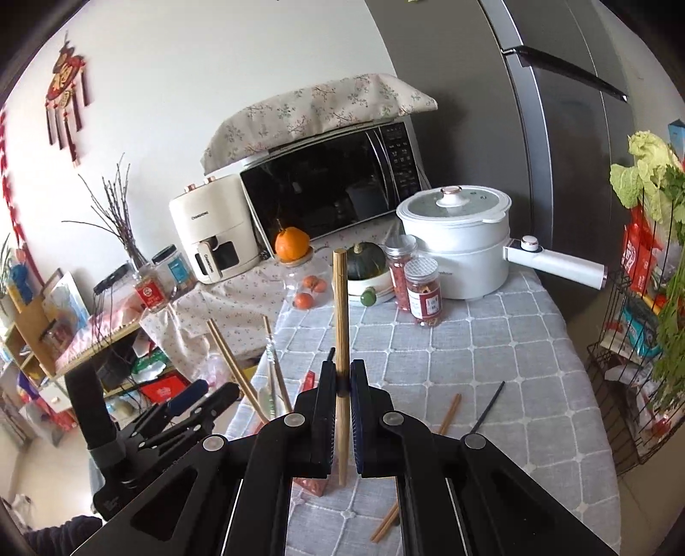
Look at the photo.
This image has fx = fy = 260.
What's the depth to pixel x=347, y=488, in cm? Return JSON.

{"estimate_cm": 27.3}

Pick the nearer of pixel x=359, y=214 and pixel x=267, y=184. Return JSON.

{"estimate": "pixel x=267, y=184"}

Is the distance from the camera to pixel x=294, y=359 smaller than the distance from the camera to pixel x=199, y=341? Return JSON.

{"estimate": true}

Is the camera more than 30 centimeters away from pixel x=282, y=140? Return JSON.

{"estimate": true}

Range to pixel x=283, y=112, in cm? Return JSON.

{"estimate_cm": 48.3}

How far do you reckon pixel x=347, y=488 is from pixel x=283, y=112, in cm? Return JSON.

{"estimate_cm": 71.9}

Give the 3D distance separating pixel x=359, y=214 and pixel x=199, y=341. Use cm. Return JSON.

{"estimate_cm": 63.5}

